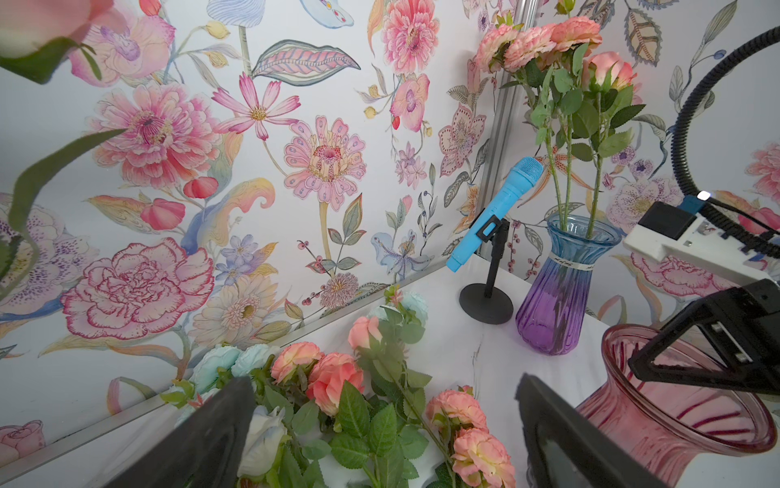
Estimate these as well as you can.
To reach the pink bloom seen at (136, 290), what x, y, z offset in cm should be added to the fingertip position? Axes are the camera's: x right, y down, z forward.
Answer: [-32.5, 1.4, 26.0]
Find the displacement vector from the gripper fingertips to the pink-grey vase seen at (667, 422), in cm, with components along the camera axes, x right, y down, z forward.
Answer: [19.4, 6.9, 9.3]
